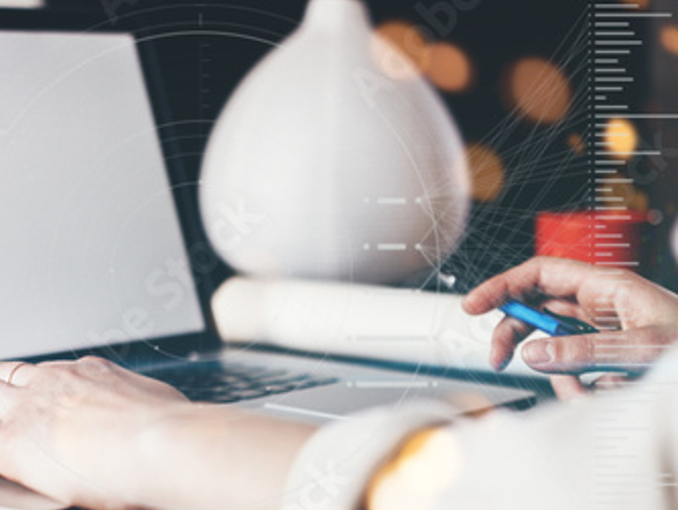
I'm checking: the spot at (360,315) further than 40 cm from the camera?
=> Yes
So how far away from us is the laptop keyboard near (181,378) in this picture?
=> Roughly 86.4 cm
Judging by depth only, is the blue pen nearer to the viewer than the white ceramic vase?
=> Yes
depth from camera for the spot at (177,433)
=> Roughly 68.7 cm
